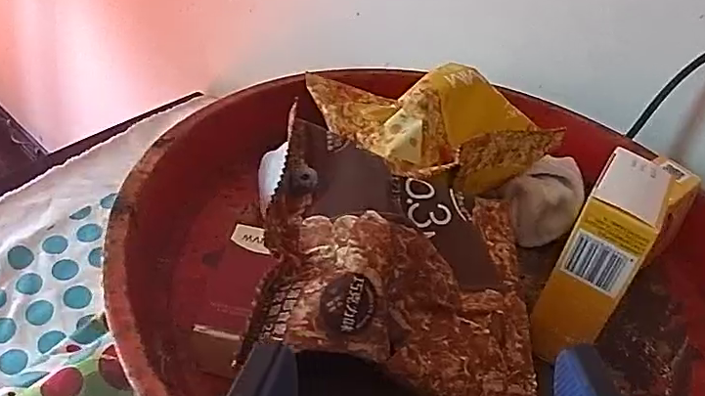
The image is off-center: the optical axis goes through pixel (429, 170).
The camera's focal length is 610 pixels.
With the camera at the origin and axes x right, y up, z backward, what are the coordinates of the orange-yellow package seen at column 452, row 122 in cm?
(1.3, 3.4, -29.6)
